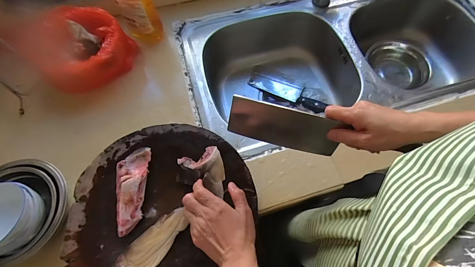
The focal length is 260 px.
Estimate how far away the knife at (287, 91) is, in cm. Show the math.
Edges: (248, 80), (327, 105)
Physical span across the view ≈ 24.3 cm
Span in the image = √((327 - 248)² + (105 - 80)²) = 83 px
Distance from the camera = focal length × physical span / span in the image = 260 × 24.3 / 83 = 76.1 cm
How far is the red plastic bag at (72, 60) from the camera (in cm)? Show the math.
Edges: (17, 48), (139, 48)
Physical span across the view ≈ 27.1 cm
Span in the image = 139 - 17 = 122 px
Distance from the camera = focal length × physical span / span in the image = 260 × 27.1 / 122 = 57.8 cm
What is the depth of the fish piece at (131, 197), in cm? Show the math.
Edges: (134, 151), (122, 237)
Physical span across the view ≈ 14.7 cm
Span in the image = √((134 - 122)² + (237 - 151)²) = 87 px
Distance from the camera = focal length × physical span / span in the image = 260 × 14.7 / 87 = 43.9 cm
